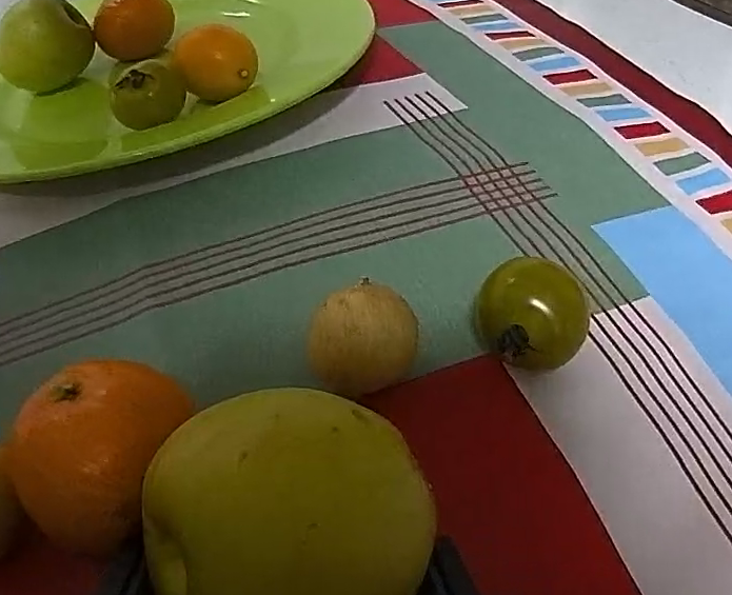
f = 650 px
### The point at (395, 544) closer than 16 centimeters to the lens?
yes

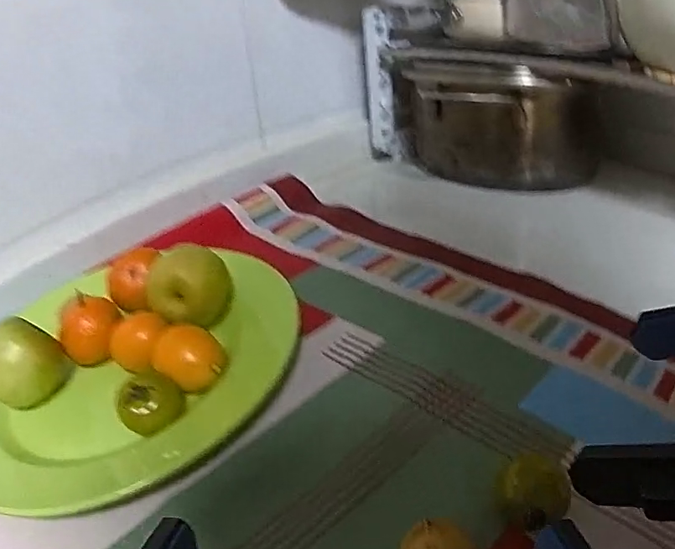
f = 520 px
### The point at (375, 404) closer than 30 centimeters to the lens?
yes

